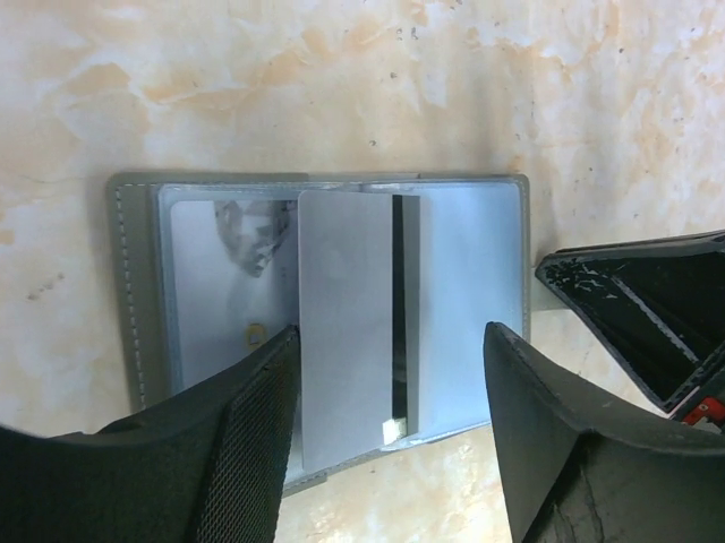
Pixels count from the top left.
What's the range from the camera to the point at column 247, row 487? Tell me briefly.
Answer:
It's roughly 3.7 in from the lens.
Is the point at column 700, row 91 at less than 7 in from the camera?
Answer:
no
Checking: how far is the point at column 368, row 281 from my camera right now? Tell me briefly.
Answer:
That's 6.2 in.
